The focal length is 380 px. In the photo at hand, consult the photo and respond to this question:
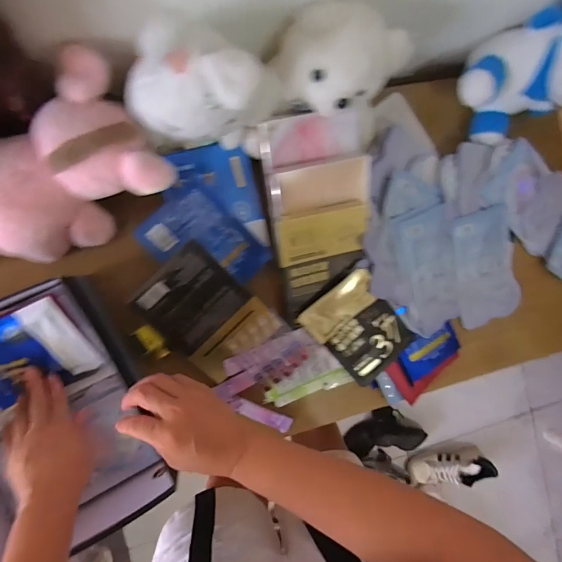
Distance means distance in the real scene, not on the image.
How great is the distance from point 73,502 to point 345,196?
0.480 m

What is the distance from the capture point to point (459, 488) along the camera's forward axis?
46.87 inches

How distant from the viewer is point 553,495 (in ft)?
4.218

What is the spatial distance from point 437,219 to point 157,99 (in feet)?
1.414

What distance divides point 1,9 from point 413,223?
1.720ft

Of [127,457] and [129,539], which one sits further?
[129,539]

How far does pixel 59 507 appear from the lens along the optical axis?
392 millimetres

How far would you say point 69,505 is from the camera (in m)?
0.399

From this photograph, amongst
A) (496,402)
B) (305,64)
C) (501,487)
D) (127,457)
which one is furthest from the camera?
(496,402)

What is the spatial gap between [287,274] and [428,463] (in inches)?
40.85

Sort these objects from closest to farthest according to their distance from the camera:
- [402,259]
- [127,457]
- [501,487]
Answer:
1. [127,457]
2. [402,259]
3. [501,487]

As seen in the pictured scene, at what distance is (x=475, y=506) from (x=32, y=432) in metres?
1.281

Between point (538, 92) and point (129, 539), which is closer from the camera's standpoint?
point (538, 92)

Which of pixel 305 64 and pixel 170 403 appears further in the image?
pixel 305 64

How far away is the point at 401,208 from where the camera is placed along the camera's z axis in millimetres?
568

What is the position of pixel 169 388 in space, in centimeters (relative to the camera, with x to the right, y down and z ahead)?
(-11.4, 11.0, 38.5)

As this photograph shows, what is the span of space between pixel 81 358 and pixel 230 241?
0.250m

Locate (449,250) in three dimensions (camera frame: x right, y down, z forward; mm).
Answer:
(270, -49, 602)

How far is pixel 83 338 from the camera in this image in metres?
0.484

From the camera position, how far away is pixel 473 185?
1.971 ft

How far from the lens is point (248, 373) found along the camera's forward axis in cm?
54.8

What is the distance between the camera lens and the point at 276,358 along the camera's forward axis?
1.785 feet

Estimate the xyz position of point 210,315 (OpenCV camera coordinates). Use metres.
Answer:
(-0.098, 0.048, 0.523)
